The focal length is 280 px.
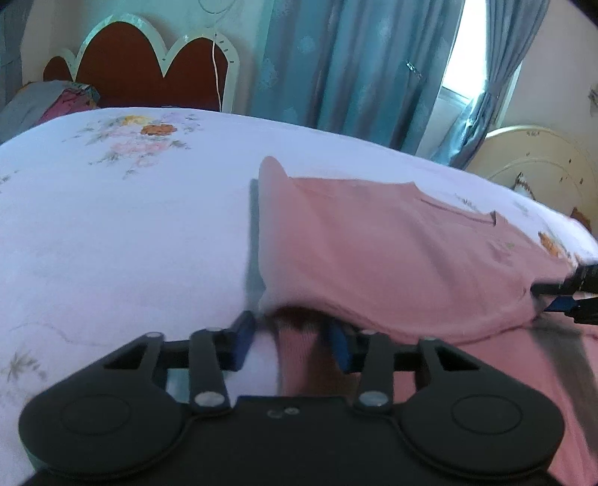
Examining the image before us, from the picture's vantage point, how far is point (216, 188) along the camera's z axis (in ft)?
0.83

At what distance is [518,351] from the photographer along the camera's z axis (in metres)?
0.15

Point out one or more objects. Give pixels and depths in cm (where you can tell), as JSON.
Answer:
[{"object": "white floral sheet", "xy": [112, 224], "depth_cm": 18.2}, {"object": "cream round headboard", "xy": [542, 168]}, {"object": "red scalloped headboard", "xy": [142, 71], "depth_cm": 103.7}, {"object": "pink shirt", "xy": [392, 254], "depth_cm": 20.8}]

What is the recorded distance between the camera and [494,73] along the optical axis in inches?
34.65

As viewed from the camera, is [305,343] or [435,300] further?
[435,300]

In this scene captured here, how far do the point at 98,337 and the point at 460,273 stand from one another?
25.4 centimetres

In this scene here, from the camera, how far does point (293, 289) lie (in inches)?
5.73

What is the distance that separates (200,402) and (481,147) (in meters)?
1.68

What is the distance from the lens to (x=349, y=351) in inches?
3.86

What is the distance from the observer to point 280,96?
3.675 ft

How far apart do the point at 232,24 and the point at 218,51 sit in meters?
0.17

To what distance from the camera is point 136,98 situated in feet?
3.67

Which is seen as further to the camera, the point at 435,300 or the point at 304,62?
the point at 304,62

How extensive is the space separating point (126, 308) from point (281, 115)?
1.24 meters

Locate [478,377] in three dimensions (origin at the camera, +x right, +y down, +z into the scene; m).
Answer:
(0.053, 0.035, 0.060)

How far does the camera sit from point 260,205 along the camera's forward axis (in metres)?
0.23

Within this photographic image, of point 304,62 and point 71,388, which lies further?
point 304,62

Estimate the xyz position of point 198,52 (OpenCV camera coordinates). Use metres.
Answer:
(-0.443, -0.954, 1.010)
